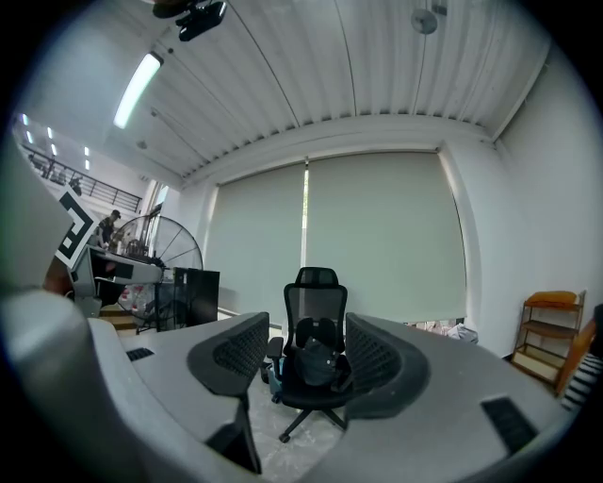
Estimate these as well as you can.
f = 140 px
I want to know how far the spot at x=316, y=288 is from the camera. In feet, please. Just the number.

3.2

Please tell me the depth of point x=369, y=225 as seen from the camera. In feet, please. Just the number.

3.7

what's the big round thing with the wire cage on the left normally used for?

It looks like a large fan, normally used to move air and cool a space.

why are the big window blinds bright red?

They aren't red, the blinds are a pale grey-green.

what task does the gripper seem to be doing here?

Possibly approaching the bag on the seat

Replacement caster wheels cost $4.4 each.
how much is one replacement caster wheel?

$4.4

